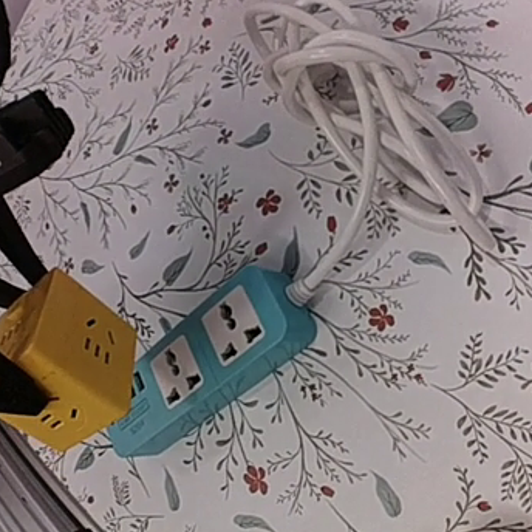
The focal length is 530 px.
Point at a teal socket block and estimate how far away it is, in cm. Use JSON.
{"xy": [246, 331], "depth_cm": 28.1}
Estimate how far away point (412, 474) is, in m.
0.26
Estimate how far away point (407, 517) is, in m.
0.25
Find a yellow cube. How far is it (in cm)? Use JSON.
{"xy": [61, 333], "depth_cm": 21.8}
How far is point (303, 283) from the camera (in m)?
0.28
